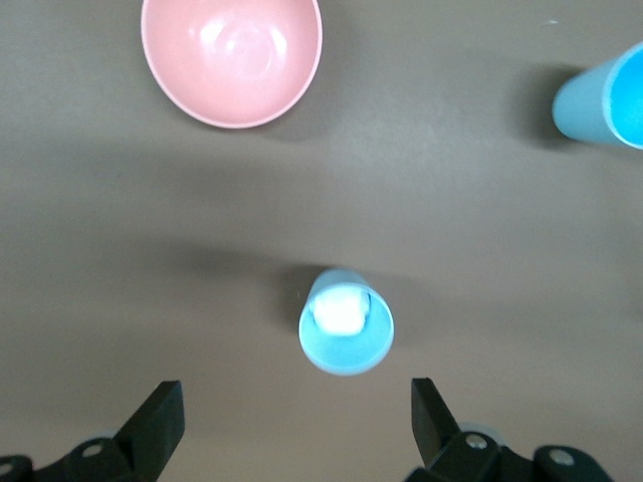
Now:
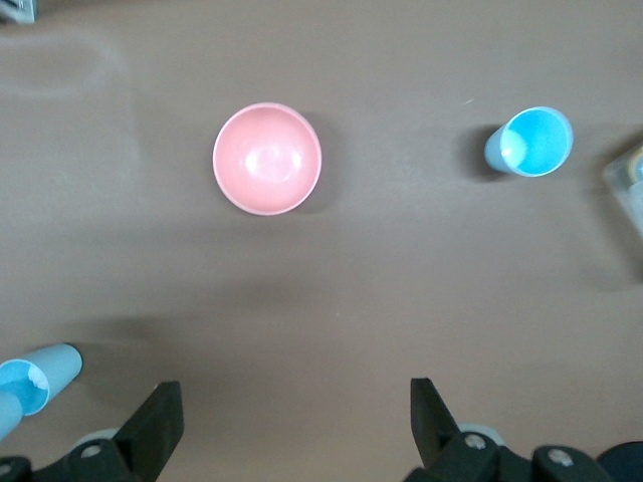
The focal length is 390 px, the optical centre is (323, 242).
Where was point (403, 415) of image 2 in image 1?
[358, 434]
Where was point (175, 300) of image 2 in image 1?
[62, 231]
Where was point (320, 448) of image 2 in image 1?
[242, 458]
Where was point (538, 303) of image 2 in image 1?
[562, 324]
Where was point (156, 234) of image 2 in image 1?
[42, 124]
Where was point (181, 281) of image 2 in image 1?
[75, 205]
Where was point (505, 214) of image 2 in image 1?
[555, 199]
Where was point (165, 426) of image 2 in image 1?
on the gripper
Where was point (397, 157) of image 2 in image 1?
[430, 83]
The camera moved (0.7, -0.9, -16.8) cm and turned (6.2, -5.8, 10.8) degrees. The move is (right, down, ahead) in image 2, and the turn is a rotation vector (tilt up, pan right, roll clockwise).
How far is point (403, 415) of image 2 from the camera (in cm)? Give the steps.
In image 1: (358, 434)
Lens distortion: small
With the camera's turn undone = (358, 434) rotated by (-6.2, 5.8, -10.8) degrees = (444, 479)
Disparity in y = 479 - 415 = 64 px
Pixels from centre = 479 - 242 = 237 px
Depth = (focal length * move down - pixels from centre * move ahead) / disparity = (390 * (-0.9) - 237 * (-16.8)) / 64 = (-351 - (-3981.6)) / 64 = 3630.6 / 64 = 56.7 cm
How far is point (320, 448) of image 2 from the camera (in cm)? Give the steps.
In image 1: (242, 458)
Lens distortion: small
With the camera's turn undone = (242, 458) rotated by (-6.2, 5.8, -10.8) degrees = (326, 523)
Disparity in y = 523 - 448 = 75 px
Pixels from centre = 523 - 242 = 281 px
Depth = (focal length * move down - pixels from centre * move ahead) / disparity = (390 * (-0.9) - 281 * (-16.8)) / 75 = (-351 - (-4720.8)) / 75 = 4369.8 / 75 = 58.3 cm
